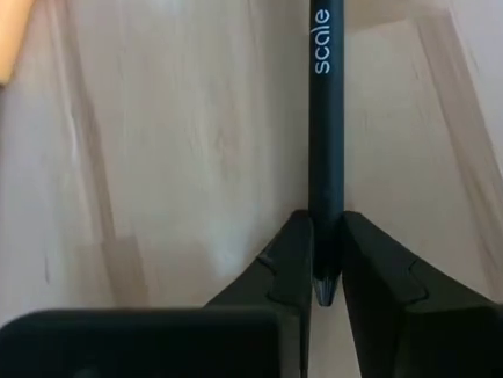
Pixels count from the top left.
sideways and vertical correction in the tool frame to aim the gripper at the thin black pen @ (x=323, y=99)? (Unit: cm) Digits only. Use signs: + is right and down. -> (-0.4, -3.7)
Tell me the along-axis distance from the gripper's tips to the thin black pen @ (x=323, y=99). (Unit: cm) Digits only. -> 0.6
